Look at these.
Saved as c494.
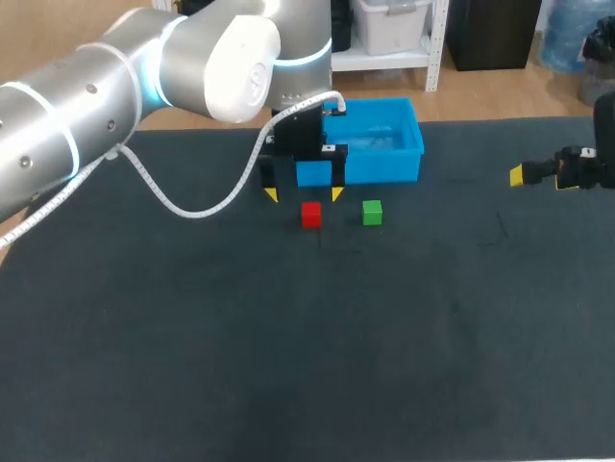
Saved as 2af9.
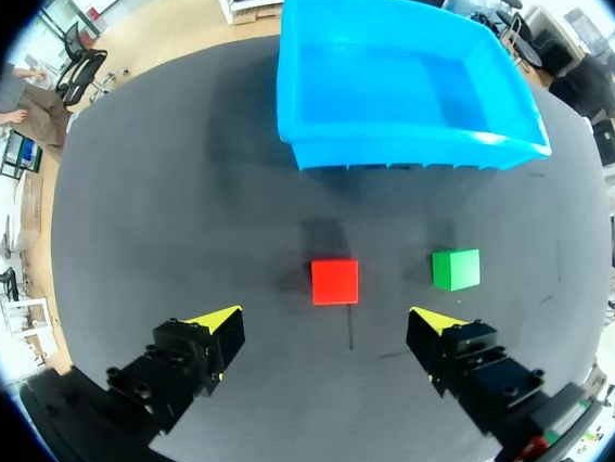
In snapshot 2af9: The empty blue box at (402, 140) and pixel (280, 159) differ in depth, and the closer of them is the empty blue box at (402, 140).
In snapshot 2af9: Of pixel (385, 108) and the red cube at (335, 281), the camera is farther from pixel (385, 108).
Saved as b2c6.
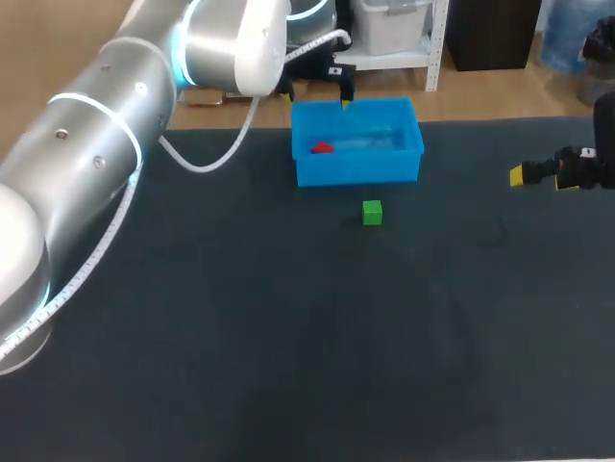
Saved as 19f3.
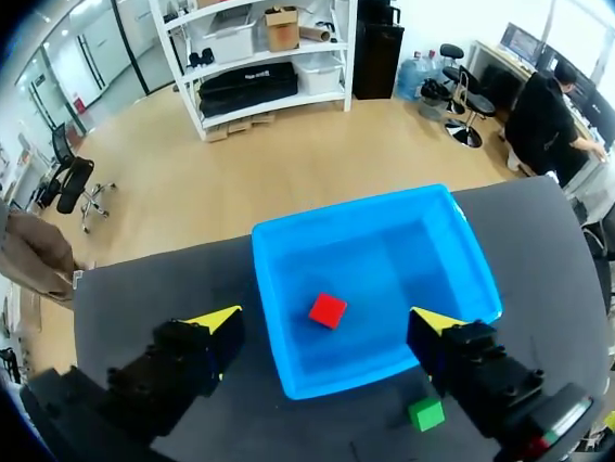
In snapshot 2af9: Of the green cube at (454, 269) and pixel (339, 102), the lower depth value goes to the green cube at (454, 269).
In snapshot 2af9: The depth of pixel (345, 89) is 17.8 centimeters.
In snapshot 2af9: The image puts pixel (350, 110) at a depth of 17.7 centimeters.
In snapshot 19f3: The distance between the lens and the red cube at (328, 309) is 21.8 centimeters.
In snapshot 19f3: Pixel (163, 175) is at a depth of 140.3 centimeters.
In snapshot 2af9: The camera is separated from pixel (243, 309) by 17.2 centimeters.
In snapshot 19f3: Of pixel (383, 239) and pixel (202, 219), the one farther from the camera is pixel (202, 219).
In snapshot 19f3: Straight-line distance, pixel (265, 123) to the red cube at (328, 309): 159.8 centimeters.
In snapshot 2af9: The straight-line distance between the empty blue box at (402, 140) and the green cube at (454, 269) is 9.9 centimeters.
